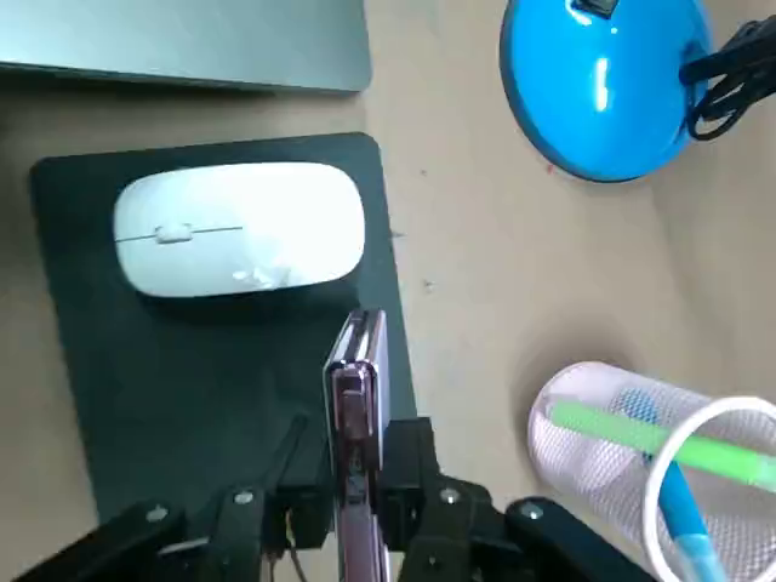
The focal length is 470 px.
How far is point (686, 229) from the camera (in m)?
0.30
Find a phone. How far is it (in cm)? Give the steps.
Pixel: (357, 384)
Endpoints: (329, 446), (381, 445)
Size in the image = sqrt((381 - 329)^2 + (446 - 445)^2) = 52 px
Real size ≈ 1.3 cm
Distance = focal length * real size / size in the image = 470 * 1.3 / 52 = 11.8 cm
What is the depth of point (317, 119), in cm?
24.0
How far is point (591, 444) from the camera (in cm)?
23.2
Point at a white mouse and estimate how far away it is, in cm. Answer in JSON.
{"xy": [241, 227], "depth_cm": 20.9}
